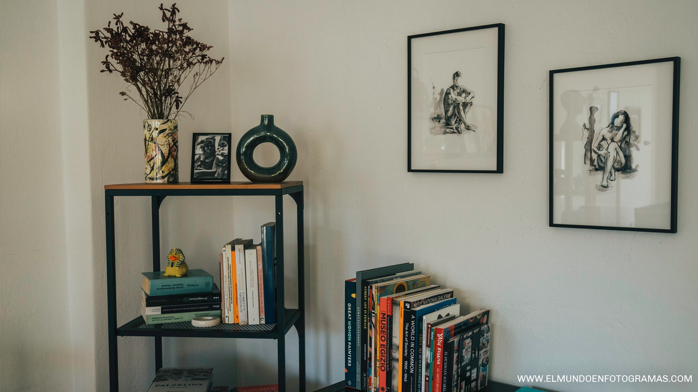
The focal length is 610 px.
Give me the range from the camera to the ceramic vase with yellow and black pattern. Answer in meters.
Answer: approx. 1.54 metres
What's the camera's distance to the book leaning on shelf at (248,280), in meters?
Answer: approx. 1.57 metres
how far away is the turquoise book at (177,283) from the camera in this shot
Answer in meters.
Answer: approx. 1.58 metres
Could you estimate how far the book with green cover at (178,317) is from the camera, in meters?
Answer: approx. 1.58 metres
